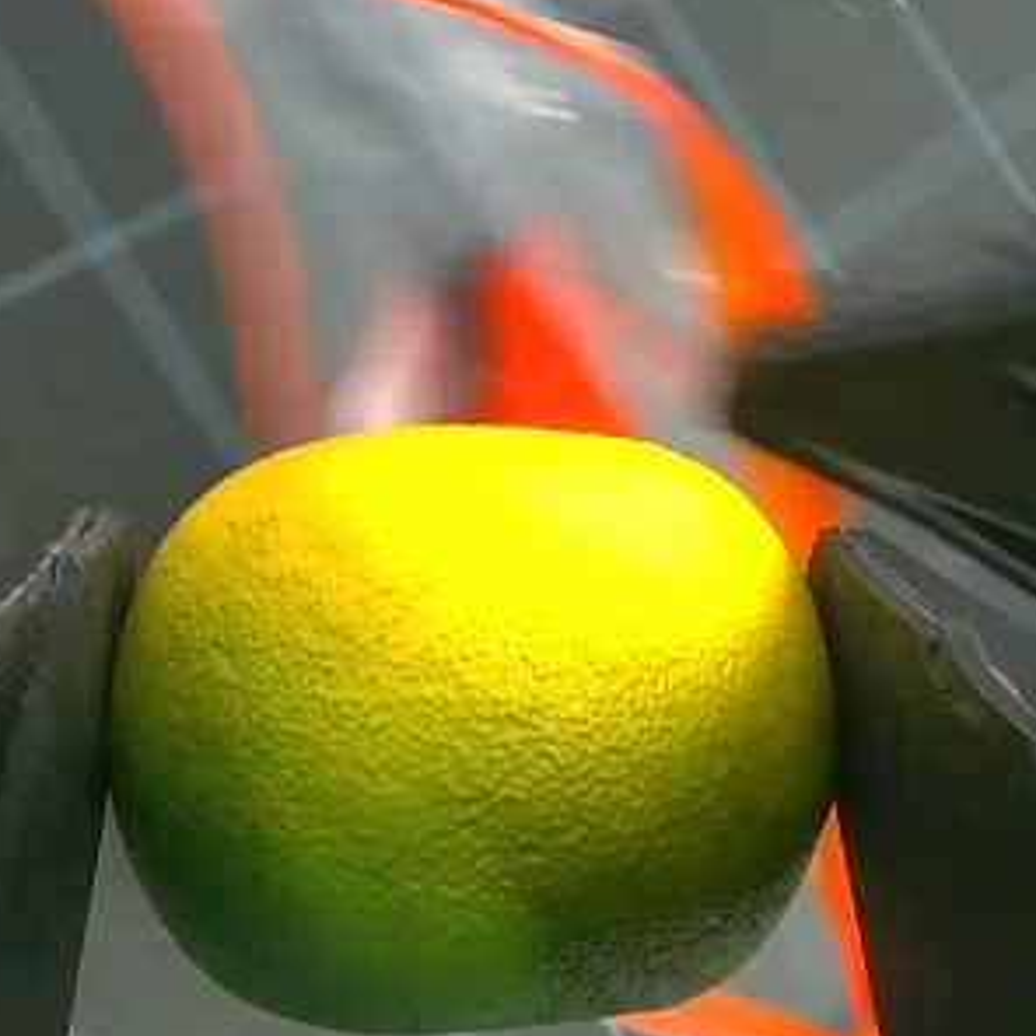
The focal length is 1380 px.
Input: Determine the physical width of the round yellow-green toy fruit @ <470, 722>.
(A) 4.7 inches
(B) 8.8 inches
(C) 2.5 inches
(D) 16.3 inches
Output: (C) 2.5 inches
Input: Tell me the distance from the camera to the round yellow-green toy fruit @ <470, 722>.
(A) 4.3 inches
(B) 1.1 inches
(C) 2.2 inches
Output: (A) 4.3 inches
